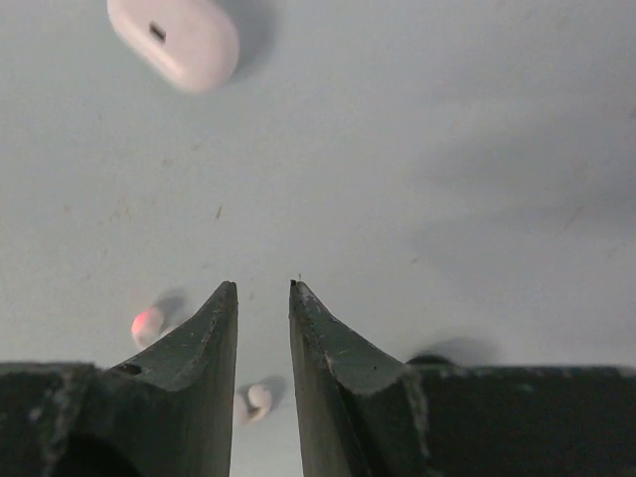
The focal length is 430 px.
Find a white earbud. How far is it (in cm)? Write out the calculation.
Pixel: (178, 32)
Opposite edges: (130, 46), (238, 46)
Span in pixels = 238 - 130 = 108 px
Physical span ~ 5.0 cm
Distance from the camera = focal length * physical span / span in pixels = 430 * 5.0 / 108 = 19.9 cm
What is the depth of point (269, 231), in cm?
23.0
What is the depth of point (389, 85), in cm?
21.1
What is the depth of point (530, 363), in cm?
23.7
